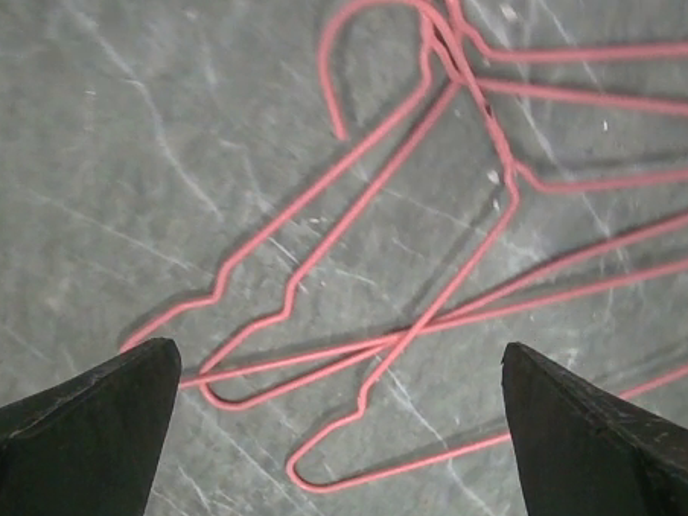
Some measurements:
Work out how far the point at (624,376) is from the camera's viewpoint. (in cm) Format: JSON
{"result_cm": 30.7}

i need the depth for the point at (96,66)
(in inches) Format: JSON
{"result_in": 10.1}

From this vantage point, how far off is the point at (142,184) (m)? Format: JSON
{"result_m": 0.279}

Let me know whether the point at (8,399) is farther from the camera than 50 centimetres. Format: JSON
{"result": false}

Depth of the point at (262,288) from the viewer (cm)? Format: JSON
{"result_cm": 29.9}

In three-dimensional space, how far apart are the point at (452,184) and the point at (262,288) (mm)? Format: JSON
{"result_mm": 106}

